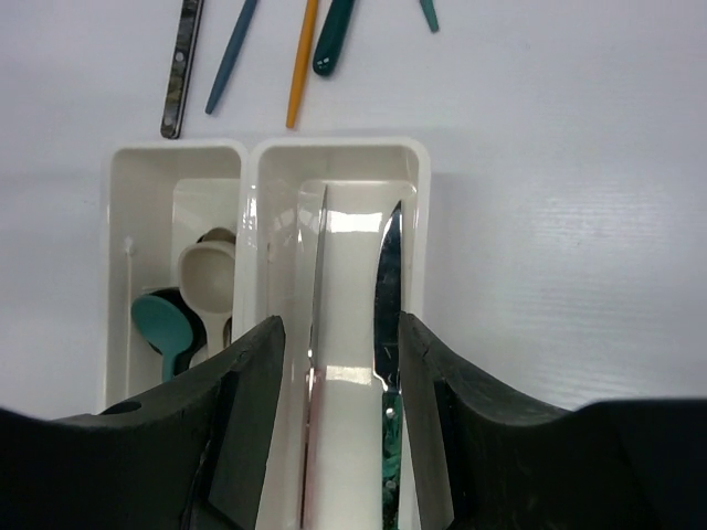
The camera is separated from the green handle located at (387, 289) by 10.9 in.
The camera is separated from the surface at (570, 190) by 10.1 in.
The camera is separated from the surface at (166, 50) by 12.5 in.
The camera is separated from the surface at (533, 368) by 10.4 in.
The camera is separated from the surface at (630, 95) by 9.8 in.
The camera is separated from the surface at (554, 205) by 10.2 in.
